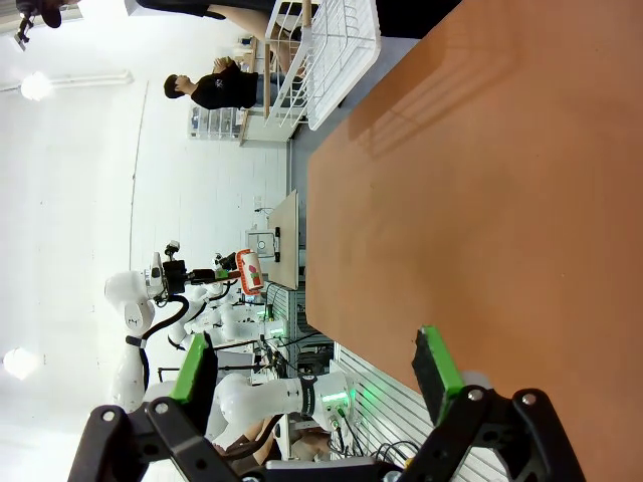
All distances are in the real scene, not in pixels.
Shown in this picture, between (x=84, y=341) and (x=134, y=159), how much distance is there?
1.773m

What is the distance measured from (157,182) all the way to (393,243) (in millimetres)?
2978

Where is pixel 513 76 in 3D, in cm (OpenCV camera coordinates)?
(23.5, -21.0, 36.9)

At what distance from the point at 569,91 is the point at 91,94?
3.924 m

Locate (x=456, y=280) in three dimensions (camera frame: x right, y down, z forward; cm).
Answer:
(19.5, 4.7, 50.3)

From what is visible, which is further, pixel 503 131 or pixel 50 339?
pixel 50 339

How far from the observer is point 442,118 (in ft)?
1.748

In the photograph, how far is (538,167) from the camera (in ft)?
1.140

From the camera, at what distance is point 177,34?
306.0cm

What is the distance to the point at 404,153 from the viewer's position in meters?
0.665

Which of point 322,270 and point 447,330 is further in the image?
point 322,270

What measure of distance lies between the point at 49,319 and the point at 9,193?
1330mm

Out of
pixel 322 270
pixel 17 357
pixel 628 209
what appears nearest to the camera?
pixel 628 209

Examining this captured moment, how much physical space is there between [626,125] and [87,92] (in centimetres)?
402.7

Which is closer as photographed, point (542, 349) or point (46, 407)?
point (542, 349)

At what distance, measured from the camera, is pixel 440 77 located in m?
0.531

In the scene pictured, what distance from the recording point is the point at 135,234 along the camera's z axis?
3.015 metres

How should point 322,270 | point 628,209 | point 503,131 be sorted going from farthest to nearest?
1. point 322,270
2. point 503,131
3. point 628,209

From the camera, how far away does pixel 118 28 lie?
2.836 metres

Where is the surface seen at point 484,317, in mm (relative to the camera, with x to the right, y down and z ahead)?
(212, 91, 437)

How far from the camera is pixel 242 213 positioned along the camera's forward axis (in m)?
3.332

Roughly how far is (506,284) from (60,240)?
3.557 metres

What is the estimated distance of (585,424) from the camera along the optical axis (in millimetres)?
260
